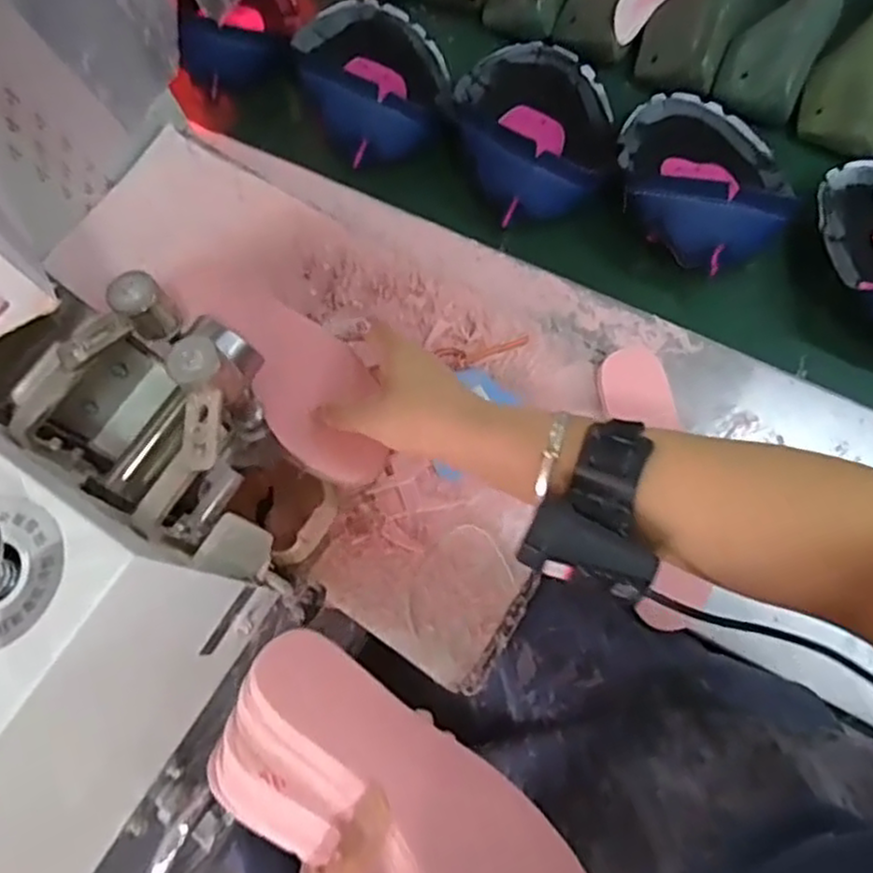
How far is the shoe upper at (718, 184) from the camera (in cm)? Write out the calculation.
Edge pixels: (645, 101), (752, 259)
Actual size ≈ 18.6 cm
Size in the image = √((752 - 645)² + (259 - 101)²) = 191 px
Focal length ≈ 710 px
Depth = focal length · actual size / size in the image = 710 · 18.6 / 191 = 69.1 cm
